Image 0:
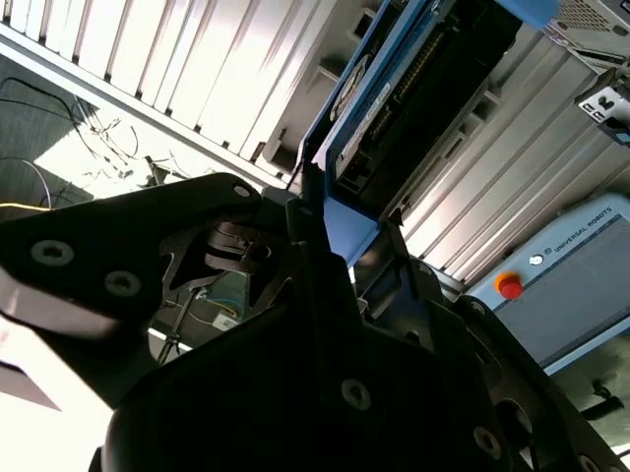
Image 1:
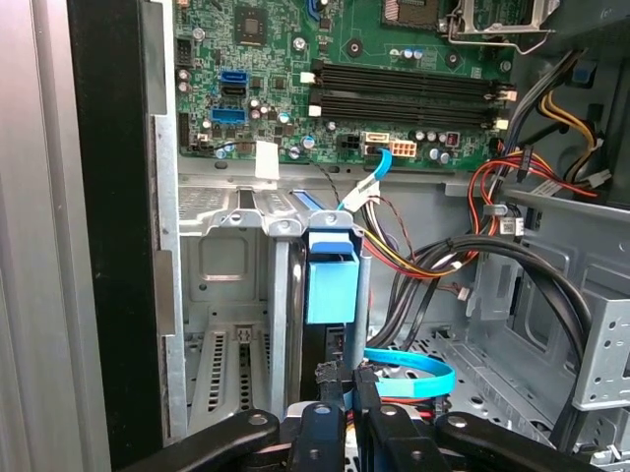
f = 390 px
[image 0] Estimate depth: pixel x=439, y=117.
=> 5.0 inches
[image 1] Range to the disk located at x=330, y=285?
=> 6.4 inches
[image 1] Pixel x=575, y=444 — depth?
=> 8.7 inches
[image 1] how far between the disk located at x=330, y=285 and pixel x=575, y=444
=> 7.2 inches
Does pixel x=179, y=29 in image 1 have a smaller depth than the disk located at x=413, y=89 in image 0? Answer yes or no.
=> no
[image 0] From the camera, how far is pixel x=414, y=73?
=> 4.8 inches
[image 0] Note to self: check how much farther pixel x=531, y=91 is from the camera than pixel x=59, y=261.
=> 14.9 inches
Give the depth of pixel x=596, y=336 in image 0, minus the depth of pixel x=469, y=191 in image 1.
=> 11.2 inches
